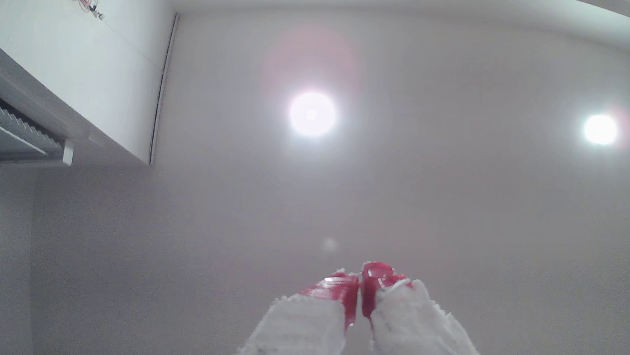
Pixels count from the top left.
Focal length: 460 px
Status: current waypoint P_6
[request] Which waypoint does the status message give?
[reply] The current waypoint is P_6.
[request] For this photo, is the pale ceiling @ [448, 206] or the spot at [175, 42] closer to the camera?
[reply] The pale ceiling @ [448, 206]
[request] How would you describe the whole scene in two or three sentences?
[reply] The camera is pointing up at a smooth greyish ceiling with glowing round lights. White gripper fingers with red tips reach in from the bottom edge, and a white structure with a ridged grey part juts in on the left.
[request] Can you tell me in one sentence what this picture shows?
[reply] It shows a plain pale ceiling with bright round lights, seen from below past a pair of white and red gripper fingers.
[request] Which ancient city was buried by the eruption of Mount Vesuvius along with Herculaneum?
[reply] Pompeii
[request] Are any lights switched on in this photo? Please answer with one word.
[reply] Yes
